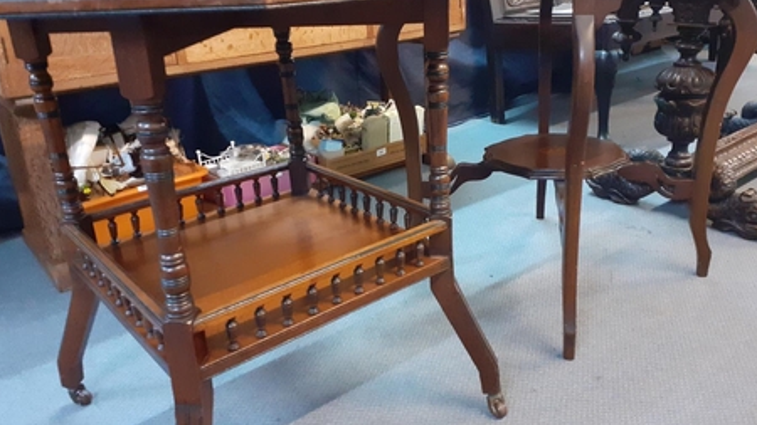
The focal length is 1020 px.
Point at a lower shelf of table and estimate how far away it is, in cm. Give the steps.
Position in the image: (264, 274)
Edges: (100, 294), (446, 247)
Size in the image = √((446 - 100)² + (294 - 247)²) = 349 px
True size ≈ 53.7 cm
Distance = focal length · true size / size in the image = 1020 · 53.7 / 349 = 156.9 cm
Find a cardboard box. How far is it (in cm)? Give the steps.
Position in the image: (369, 160)
Edges: (318, 163), (424, 148)
Size in the image = √((424 - 318)² + (163 - 148)²) = 107 px
True size ≈ 29.3 cm
Distance = focal length · true size / size in the image = 1020 · 29.3 / 107 = 279.3 cm
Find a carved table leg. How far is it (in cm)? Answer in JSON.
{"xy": [441, 202], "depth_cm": 160.8}
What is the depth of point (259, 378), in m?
1.844
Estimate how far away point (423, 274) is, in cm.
158.0
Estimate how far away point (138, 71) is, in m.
1.287
